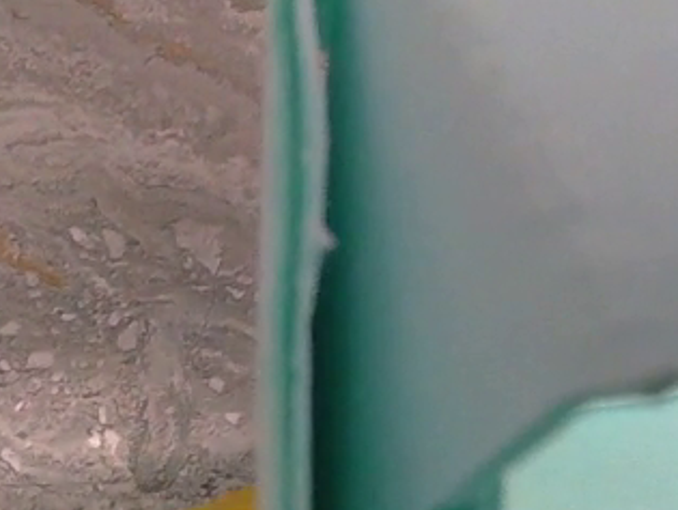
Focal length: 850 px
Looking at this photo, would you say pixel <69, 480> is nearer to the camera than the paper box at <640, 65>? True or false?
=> false
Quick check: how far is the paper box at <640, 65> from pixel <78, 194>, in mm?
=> 115mm
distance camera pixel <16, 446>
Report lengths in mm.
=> 145mm
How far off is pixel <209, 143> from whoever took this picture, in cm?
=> 15.7cm
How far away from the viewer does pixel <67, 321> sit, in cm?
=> 14.9cm
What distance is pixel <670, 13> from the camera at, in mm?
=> 58mm
